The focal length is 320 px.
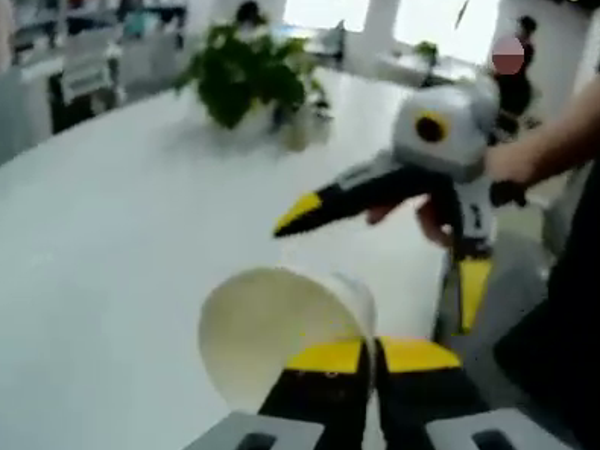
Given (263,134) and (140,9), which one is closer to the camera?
(263,134)

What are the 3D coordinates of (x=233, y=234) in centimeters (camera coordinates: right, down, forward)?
(-11.7, 1.8, 55.6)

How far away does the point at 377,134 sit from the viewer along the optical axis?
1.01 meters

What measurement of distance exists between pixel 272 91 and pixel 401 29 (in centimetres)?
501.3

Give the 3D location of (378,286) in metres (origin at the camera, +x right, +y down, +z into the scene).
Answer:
(0.119, 0.096, 0.481)

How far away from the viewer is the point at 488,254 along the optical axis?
19.7cm

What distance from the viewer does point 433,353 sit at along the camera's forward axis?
0.09 meters

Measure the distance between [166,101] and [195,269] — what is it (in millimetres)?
930

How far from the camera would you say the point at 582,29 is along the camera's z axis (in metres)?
2.91

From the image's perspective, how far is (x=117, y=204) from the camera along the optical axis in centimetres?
59.2

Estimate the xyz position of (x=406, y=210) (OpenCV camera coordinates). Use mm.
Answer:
(224, -29, 659)

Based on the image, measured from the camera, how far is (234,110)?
0.77 m

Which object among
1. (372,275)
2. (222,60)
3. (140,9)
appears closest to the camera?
(372,275)

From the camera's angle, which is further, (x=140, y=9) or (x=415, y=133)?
(x=140, y=9)

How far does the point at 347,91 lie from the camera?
1.48 m

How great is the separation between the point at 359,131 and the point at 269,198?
51.8 cm

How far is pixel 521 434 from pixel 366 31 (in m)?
5.87

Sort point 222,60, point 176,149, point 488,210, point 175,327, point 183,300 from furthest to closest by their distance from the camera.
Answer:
point 176,149, point 222,60, point 183,300, point 175,327, point 488,210

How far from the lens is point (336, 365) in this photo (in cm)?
9.4

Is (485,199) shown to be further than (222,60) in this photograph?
No

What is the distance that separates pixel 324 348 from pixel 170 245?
1.551 feet

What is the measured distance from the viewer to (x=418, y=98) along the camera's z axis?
221 millimetres

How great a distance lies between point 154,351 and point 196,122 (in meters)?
0.79
